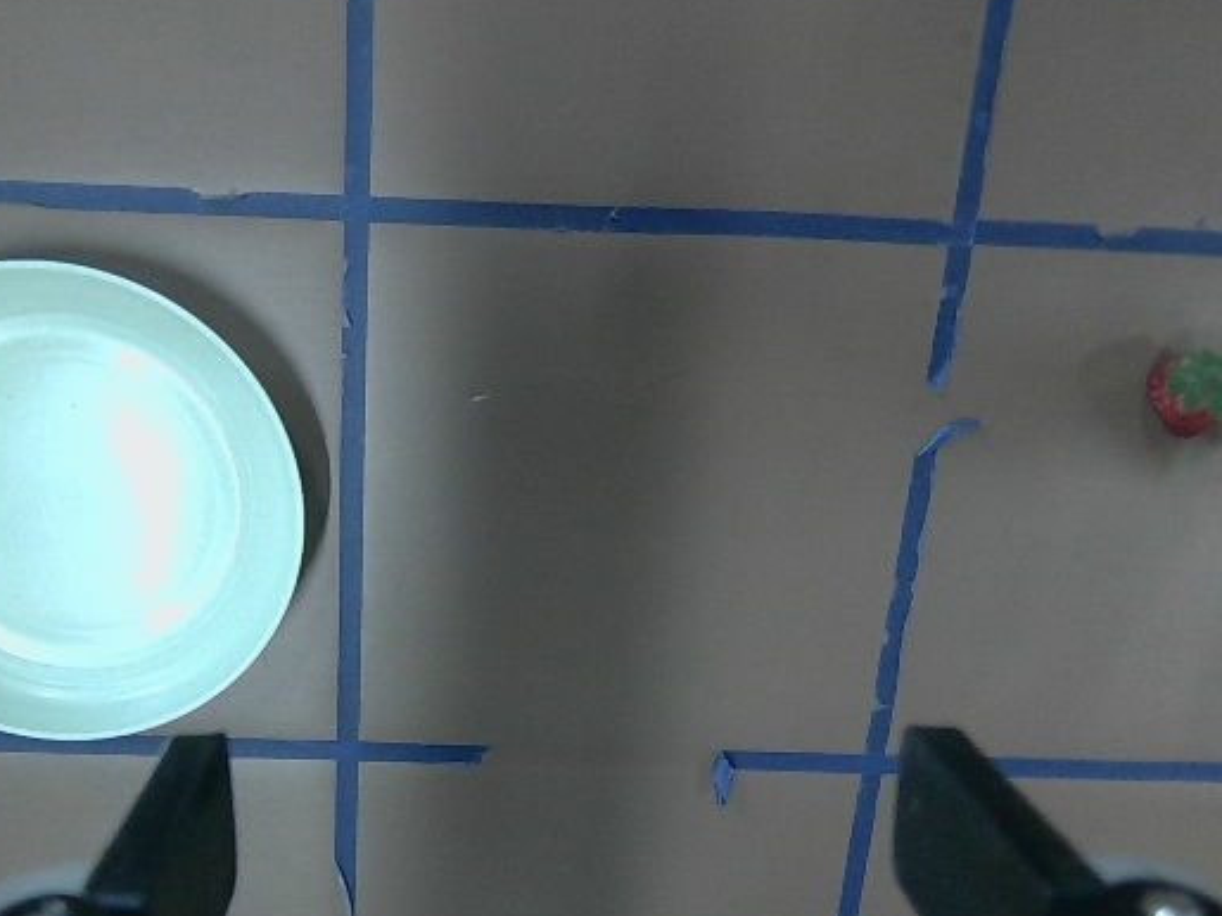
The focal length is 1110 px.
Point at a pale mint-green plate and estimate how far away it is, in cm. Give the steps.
Location: (53, 509)
Opposite edges: (49, 264), (49, 736)
Span in pixels = 736 - 264 = 472 px
Physical span ≈ 19.8 cm
Depth = focal length × physical span / span in pixels = 1110 × 19.8 / 472 = 46.6 cm
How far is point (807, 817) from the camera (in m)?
0.512
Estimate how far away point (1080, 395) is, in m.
0.458
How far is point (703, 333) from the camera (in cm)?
44.6
